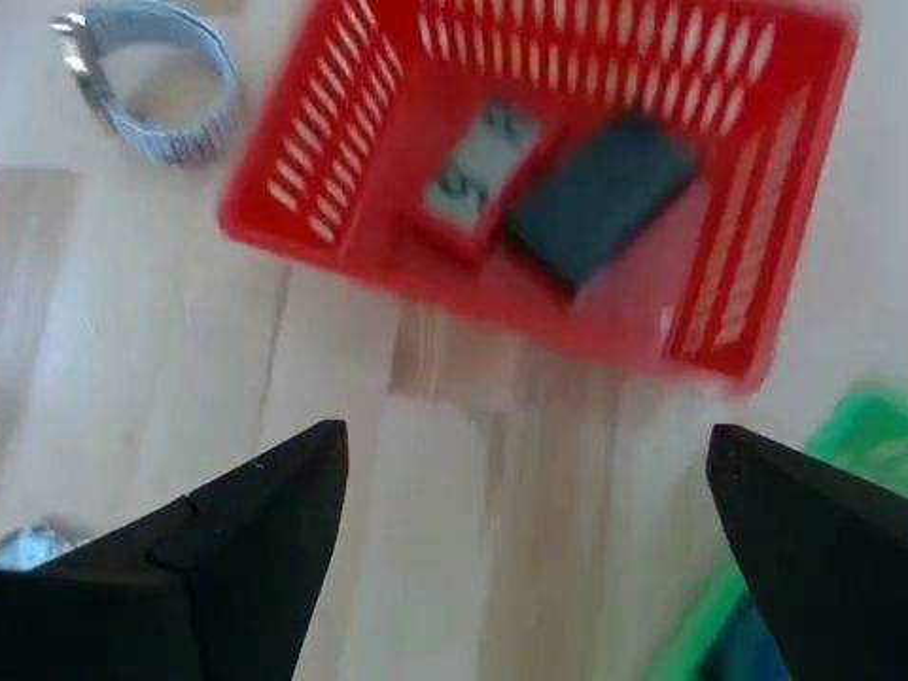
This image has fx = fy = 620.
(1) Can I get the width of the flat black rectangle? A rough figure will do.
Solution: ~36 millimetres
(2) how long is the flat black rectangle
A rough figure will do.
Solution: ~62 millimetres
(3) I'd like the distance from the camera to the flat black rectangle. A rough figure will do.
Solution: ~204 millimetres
(4) At what distance from the camera does the small block appear? A rough figure will do.
Solution: ~213 millimetres
